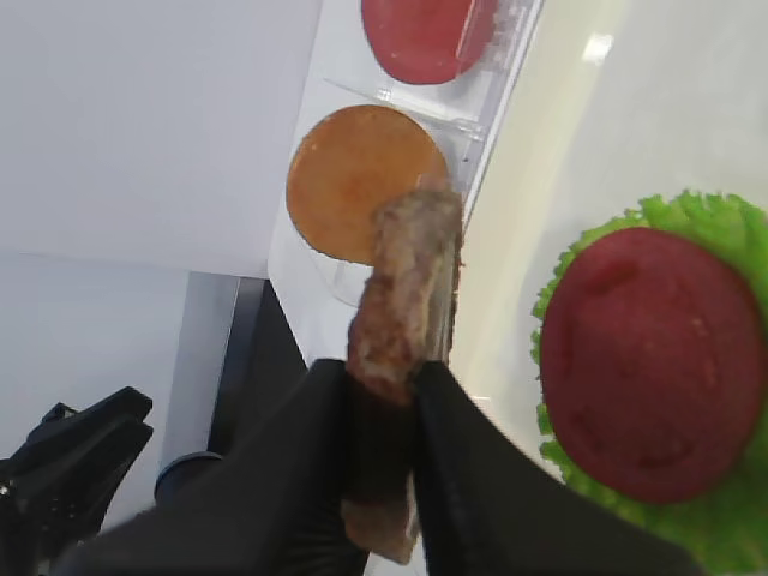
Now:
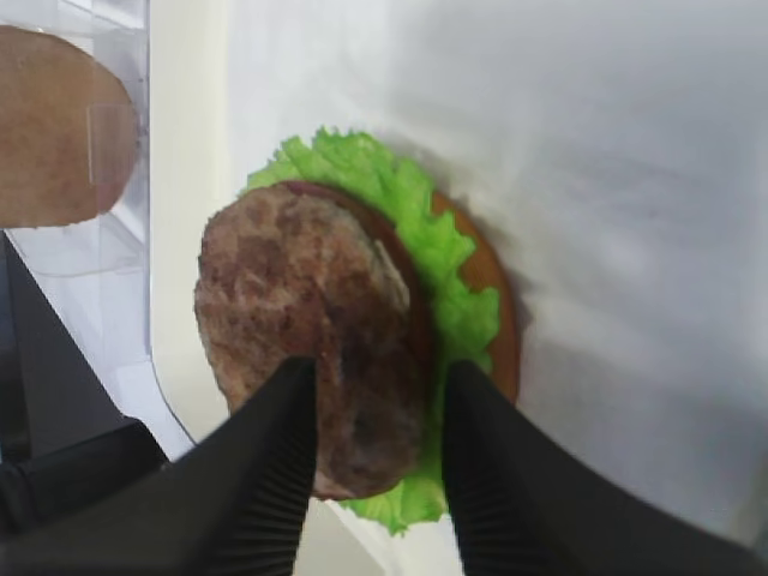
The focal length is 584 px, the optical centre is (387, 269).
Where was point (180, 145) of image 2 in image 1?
[499, 209]
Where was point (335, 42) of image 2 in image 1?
[690, 130]
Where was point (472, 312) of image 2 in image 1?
out of view
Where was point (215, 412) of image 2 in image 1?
hidden
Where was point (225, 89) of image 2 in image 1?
[552, 168]
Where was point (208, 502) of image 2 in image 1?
on the gripper
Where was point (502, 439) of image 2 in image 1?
on the gripper
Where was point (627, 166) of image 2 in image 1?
out of view
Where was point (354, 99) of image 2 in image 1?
[702, 176]
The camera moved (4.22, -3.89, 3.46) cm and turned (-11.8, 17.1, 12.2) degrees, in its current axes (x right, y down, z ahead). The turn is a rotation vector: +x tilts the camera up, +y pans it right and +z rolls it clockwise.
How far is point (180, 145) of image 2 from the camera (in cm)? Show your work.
Match in image 1: (499, 209)
Lens distortion: small
Without the rotation = (499, 209) rotated by (11.8, -17.1, -12.2) degrees = (296, 80)
Parallax in x = 296 − 180 = 116 px
Pixels from centre = 296 − 387 = -91 px
Depth = (focal length × move right − pixels from centre × move ahead) / parallax = (584 × 4.22 − (-91) × 3.46) / 116 = (2464.48 − (-314.86)) / 116 = 2779.34 / 116 = 24.0 cm
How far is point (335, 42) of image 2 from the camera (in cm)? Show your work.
Match in image 1: (690, 130)
Lens distortion: small
Without the rotation = (690, 130) rotated by (11.8, -17.1, -12.2) degrees = (462, -29)
Parallax in x = 462 − 335 = 127 px
Pixels from centre = 462 − 387 = 75 px
Depth = (focal length × move right − pixels from centre × move ahead) / parallax = (584 × 4.22 − 75 × 3.46) / 127 = (2464.48 − 259.5) / 127 = 2204.98 / 127 = 17.4 cm
